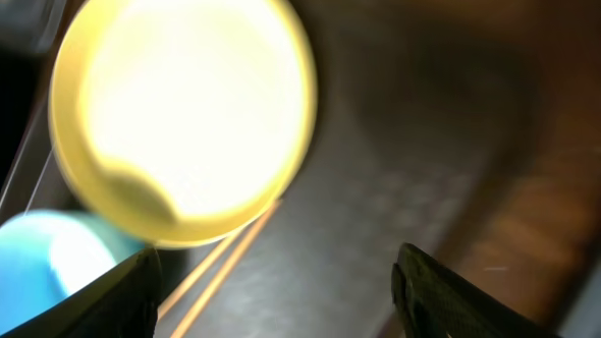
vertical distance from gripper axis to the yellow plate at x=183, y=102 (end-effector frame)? Nudge it 8 mm up.
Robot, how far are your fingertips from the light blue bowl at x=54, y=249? 237 mm from the fingertips.
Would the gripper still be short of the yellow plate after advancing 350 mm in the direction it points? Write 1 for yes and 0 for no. 0
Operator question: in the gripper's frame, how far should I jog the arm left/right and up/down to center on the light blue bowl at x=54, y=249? Move the gripper 170 mm left and 104 mm down.
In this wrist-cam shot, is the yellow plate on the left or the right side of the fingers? Left, judging by the image.
